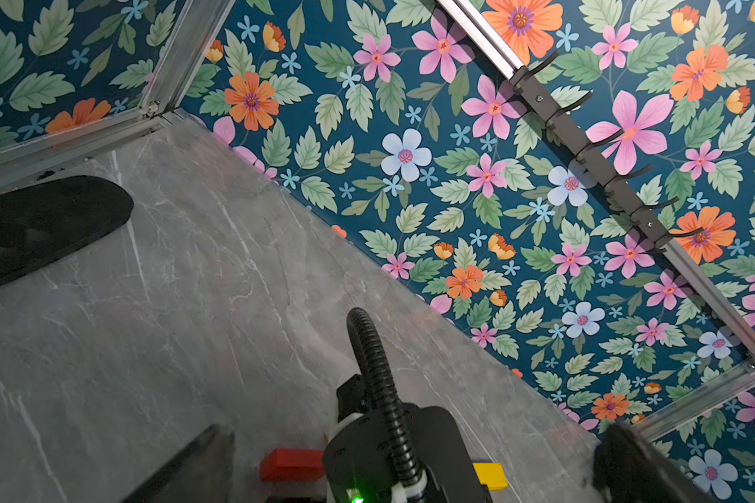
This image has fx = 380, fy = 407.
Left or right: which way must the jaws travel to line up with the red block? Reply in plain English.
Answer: In this image, the red block sits on the gripper's left.
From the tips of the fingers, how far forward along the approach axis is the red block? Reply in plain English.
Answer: Along where the gripper points, the separation between its tips and the red block is 15.2 cm.
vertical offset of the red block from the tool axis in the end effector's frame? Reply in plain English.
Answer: In the end effector's frame, the red block's up/down displacement from the approach line is 24.3 cm down.
